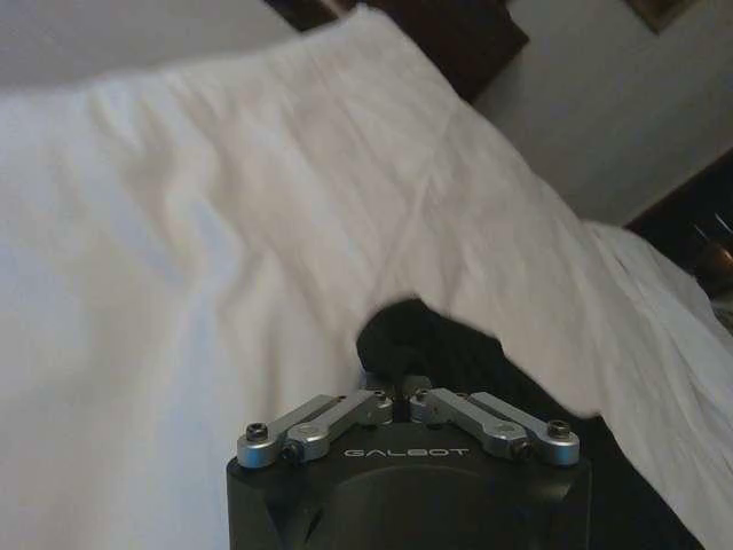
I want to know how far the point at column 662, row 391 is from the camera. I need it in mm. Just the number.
783

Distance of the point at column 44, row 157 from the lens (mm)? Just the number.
263

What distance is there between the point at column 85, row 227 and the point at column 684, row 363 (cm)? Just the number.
117

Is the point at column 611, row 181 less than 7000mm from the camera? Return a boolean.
True

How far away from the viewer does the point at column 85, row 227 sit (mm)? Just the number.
253

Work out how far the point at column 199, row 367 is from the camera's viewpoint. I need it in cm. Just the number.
25

